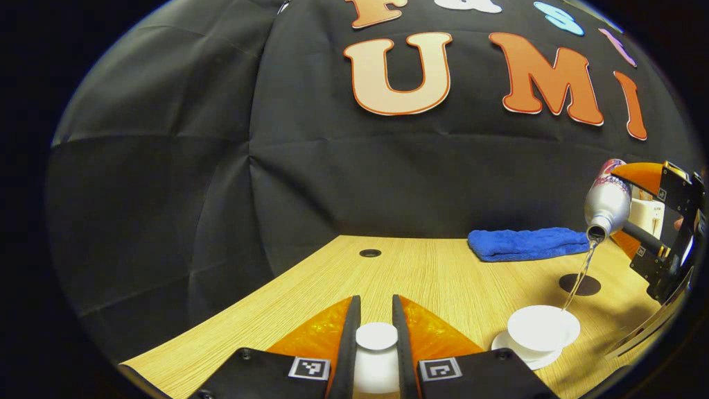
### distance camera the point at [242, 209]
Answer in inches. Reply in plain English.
In this image, the depth of the point at [242, 209] is roughly 25.1 inches.

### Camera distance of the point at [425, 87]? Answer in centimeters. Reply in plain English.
In this image, the depth of the point at [425, 87] is roughly 51.1 centimeters.

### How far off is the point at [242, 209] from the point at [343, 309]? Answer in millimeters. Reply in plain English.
The real-world distance between the point at [343, 309] and the point at [242, 209] is approximately 631 millimeters.

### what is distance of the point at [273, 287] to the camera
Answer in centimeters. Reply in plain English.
Measured from the camera, the point at [273, 287] is 37.3 centimeters away.

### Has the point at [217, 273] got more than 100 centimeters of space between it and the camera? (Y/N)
N.

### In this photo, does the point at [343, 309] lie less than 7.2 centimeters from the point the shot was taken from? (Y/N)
N.

